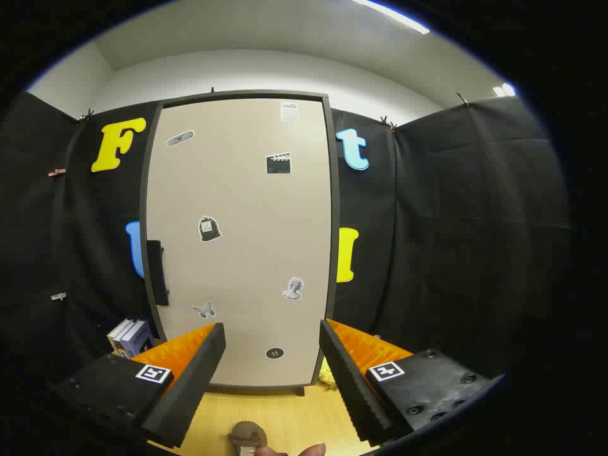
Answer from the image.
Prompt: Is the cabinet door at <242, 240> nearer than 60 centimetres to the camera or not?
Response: Yes.

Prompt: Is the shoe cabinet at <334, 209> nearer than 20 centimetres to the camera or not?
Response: No.

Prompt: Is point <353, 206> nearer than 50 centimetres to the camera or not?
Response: No.

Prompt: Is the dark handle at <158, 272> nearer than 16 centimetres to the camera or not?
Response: No.

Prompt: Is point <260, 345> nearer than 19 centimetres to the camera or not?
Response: No.

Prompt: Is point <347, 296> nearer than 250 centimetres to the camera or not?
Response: Yes.

